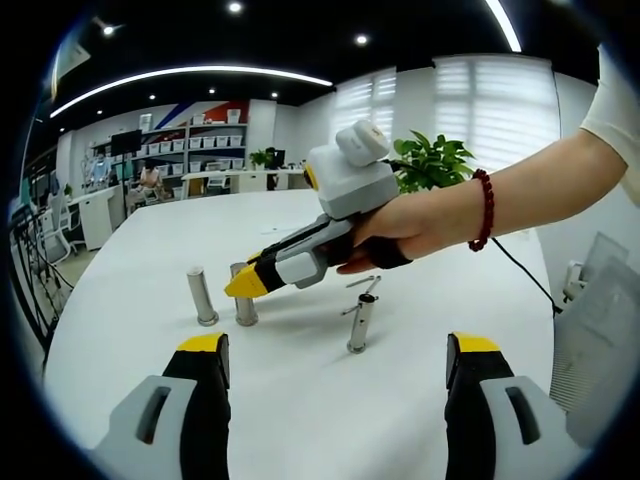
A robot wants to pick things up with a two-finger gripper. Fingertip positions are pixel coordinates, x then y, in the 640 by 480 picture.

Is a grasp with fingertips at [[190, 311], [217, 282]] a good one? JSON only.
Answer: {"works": true}

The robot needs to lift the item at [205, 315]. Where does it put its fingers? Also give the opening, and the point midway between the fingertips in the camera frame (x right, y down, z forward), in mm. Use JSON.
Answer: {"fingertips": [[174, 306], [226, 284]], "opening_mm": 68, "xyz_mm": [-141, 54, 187]}

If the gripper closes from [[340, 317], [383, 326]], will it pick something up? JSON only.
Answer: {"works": true}

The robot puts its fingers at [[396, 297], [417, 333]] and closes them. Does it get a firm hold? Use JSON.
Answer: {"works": false, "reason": "misses"}

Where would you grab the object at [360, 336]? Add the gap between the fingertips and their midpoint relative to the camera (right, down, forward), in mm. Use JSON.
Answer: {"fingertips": [[351, 316], [371, 333]], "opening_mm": 27, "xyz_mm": [24, 73, 179]}

